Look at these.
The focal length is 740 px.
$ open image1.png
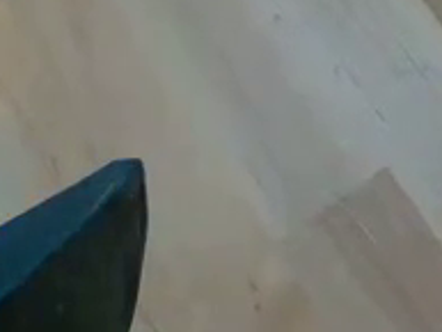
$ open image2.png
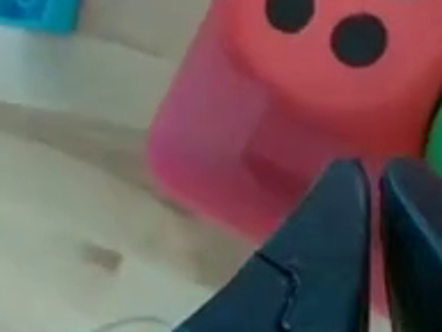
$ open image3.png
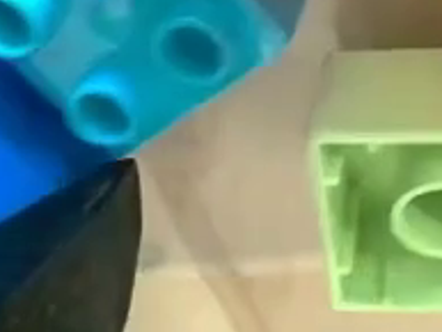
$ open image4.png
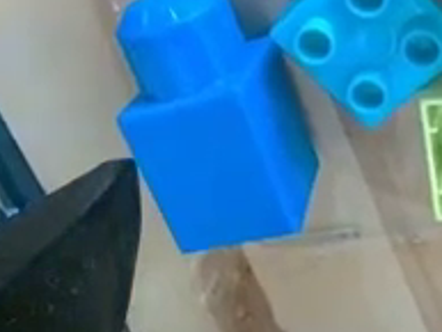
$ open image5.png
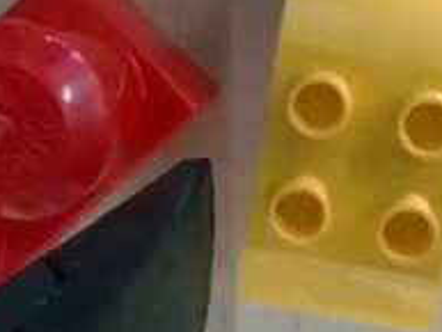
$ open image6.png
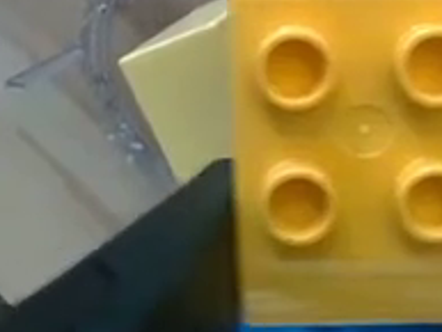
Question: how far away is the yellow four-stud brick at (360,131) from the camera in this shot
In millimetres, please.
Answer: 88 mm

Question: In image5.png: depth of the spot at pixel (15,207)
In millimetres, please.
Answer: 104 mm

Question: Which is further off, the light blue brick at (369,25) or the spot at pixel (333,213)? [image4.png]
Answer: the spot at pixel (333,213)

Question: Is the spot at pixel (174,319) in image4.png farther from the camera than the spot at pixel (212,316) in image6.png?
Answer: yes

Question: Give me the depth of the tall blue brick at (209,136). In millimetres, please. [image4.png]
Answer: 168 mm

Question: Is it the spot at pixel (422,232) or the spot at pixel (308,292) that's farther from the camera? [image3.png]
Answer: the spot at pixel (308,292)

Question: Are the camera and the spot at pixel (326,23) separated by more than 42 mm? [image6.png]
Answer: yes

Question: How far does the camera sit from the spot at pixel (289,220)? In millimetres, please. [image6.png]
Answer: 92 mm

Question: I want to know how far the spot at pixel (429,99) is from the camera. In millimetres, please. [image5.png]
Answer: 104 mm

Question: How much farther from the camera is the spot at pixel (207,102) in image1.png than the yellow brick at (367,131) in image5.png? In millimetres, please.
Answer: 140 mm

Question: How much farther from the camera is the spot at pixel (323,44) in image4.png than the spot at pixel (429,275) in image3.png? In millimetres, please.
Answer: 56 mm

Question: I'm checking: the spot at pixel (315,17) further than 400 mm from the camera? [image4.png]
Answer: no

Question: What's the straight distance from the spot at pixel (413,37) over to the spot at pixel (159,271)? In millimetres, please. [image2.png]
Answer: 168 mm

